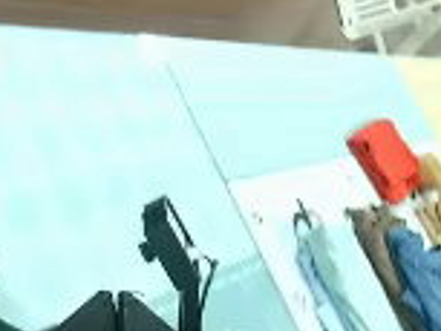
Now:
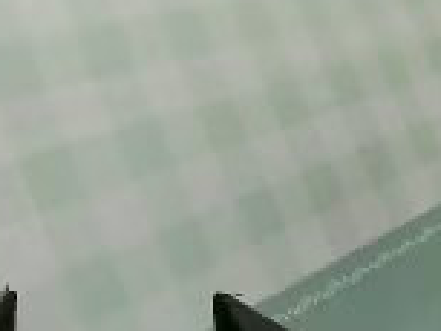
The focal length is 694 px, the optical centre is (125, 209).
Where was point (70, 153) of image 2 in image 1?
out of view
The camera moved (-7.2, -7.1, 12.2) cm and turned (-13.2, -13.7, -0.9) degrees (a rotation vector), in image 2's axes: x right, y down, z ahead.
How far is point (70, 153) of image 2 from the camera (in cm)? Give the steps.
In image 1: out of view, so can't triangulate
Estimated depth ≈ 45.4 cm
